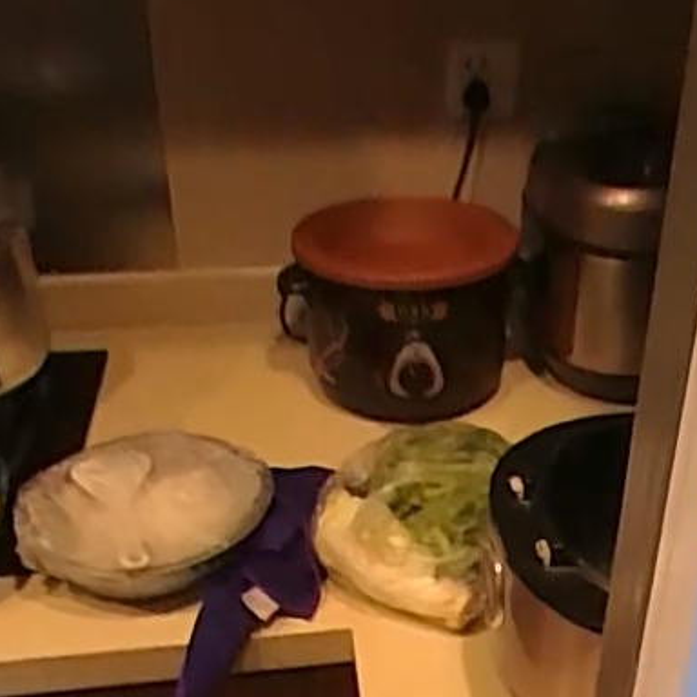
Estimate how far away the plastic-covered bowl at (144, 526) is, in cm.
90.2
